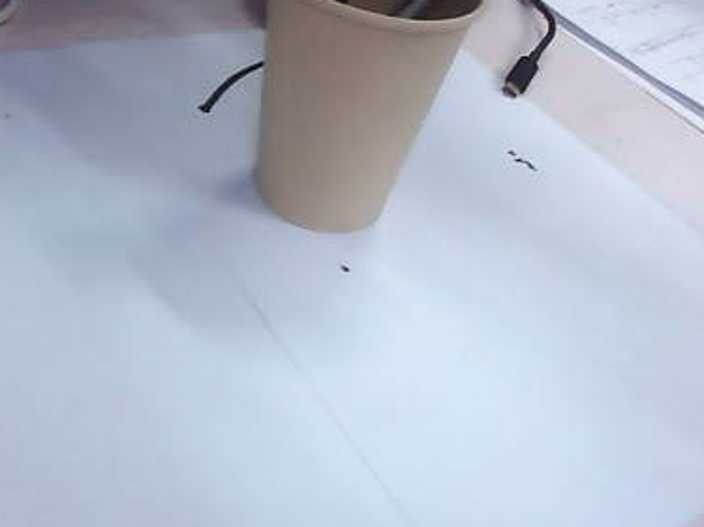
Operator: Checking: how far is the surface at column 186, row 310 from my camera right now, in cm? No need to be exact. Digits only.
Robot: 27
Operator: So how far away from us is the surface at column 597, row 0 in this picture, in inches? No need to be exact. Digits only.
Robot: 23
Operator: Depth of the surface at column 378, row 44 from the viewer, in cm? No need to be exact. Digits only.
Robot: 26
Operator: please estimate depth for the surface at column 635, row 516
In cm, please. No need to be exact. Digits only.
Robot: 26
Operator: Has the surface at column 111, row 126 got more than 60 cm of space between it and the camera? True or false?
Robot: false
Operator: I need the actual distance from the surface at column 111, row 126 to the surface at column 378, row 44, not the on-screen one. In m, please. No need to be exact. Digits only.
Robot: 0.13
